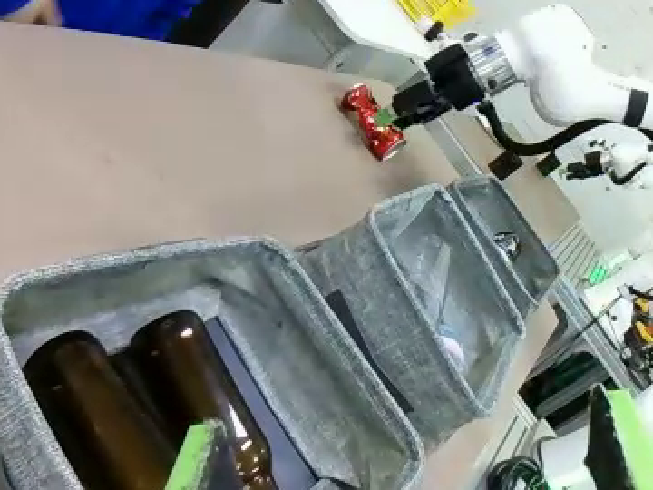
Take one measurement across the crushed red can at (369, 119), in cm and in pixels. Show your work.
Real size ≈ 12.1 cm
Opposite edges: (349, 92), (394, 153)
Size in the image = √((394 − 349)² + (153 − 92)²) = 76 px
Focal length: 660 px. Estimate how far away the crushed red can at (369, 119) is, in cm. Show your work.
Depth = focal length × real size / size in the image = 660 × 12.1 / 76 = 105.1 cm
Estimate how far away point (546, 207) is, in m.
2.511
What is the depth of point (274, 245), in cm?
51.5
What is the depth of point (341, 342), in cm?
51.0
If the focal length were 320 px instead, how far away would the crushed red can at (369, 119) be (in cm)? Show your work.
Depth = focal length × real size / size in the image = 320 × 12.1 / 76 = 50.9 cm
